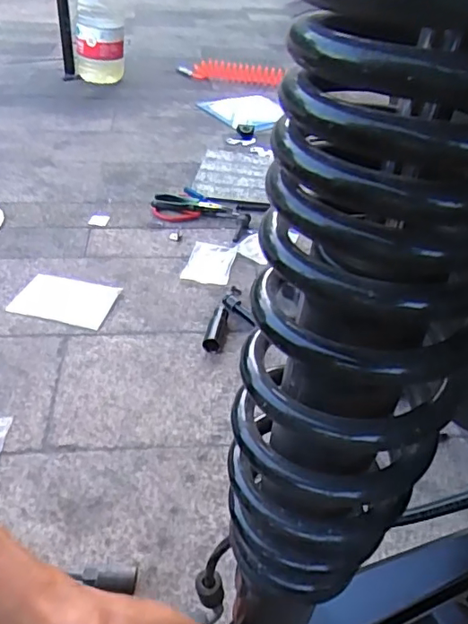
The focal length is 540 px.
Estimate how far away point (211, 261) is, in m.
0.921
